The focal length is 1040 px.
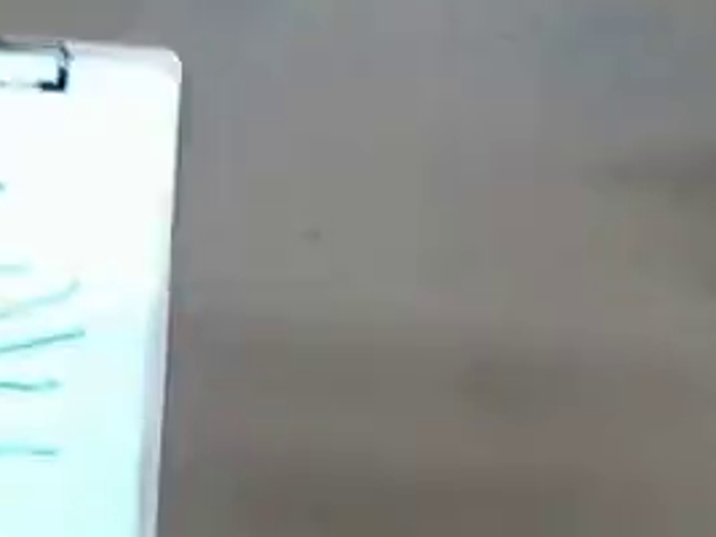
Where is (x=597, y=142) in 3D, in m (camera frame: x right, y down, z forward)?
(0.138, -0.072, 0.601)

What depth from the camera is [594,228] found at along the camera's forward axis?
1.993 feet

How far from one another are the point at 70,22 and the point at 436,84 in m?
0.213

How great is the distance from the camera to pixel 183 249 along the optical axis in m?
0.612

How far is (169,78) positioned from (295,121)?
0.076 metres

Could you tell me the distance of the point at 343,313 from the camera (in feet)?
2.020

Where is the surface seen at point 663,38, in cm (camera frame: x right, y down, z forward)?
(17.4, -13.0, 59.3)

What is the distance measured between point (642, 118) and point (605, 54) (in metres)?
0.043

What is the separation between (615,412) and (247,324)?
227 millimetres

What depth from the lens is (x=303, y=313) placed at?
616 millimetres

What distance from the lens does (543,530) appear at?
63.1 cm

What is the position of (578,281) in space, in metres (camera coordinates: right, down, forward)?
(0.130, 0.008, 0.612)

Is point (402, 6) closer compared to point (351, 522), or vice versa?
point (402, 6)

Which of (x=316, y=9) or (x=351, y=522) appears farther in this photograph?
(x=351, y=522)

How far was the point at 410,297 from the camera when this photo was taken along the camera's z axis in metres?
0.614

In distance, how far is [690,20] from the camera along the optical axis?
0.592 m

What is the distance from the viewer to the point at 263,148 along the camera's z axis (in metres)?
0.604

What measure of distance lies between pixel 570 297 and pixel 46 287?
311 millimetres

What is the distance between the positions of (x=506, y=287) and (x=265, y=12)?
212 mm

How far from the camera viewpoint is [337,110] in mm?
601
